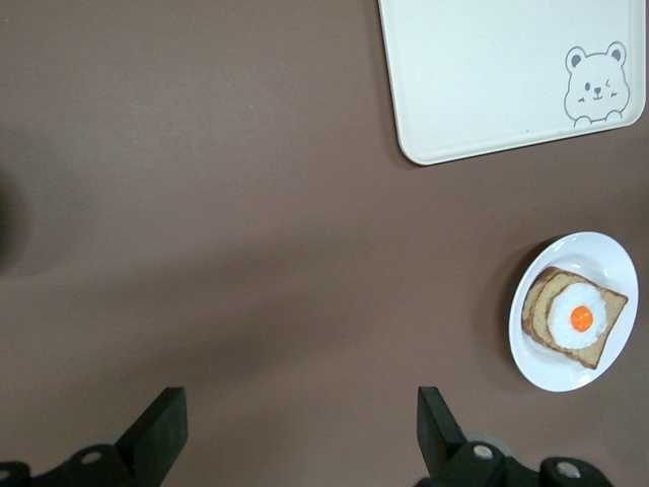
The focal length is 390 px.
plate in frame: Yes.
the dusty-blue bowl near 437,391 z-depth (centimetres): Not in frame.
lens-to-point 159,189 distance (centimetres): 37.9
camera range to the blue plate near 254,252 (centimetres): Can't see any blue plate.
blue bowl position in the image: Not found.
